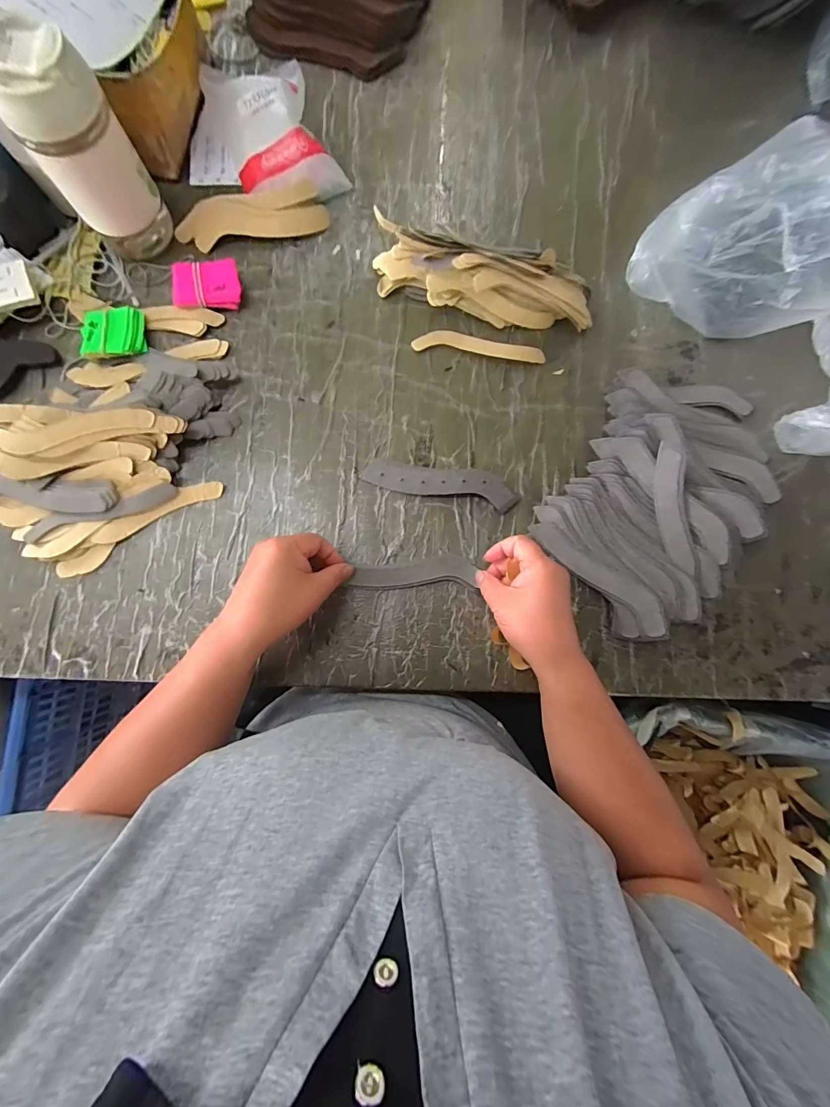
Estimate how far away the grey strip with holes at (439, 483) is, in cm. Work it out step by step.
Endpoints: (366, 467), (519, 498)
Real size ≈ 16.6 cm
Apparent size = √((519 − 366)² + (498 − 467)²) = 156 px
Focal length ≈ 400 px
Distance = focal length × real size ÷ apparent size = 400 × 16.6 ÷ 156 = 42.6 cm
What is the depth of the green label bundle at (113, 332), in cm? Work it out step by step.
Endpoints: (80, 332), (145, 332)
Real size ≈ 7.0 cm
Apparent size = 145 − 80 = 65 px
Distance = focal length × real size ÷ apparent size = 400 × 7.0 ÷ 65 = 43.1 cm
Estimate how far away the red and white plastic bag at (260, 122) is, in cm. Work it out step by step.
Endpoints: (189, 181), (350, 181)
Real size ≈ 18.4 cm
Apparent size = 350 − 189 = 161 px
Distance = focal length × real size ÷ apparent size = 400 × 18.4 ÷ 161 = 45.7 cm
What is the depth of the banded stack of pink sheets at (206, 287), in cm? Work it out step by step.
Endpoints: (171, 284), (241, 284)
Real size ≈ 7.8 cm
Apparent size = 241 − 171 = 70 px
Distance = focal length × real size ÷ apparent size = 400 × 7.8 ÷ 70 = 44.6 cm
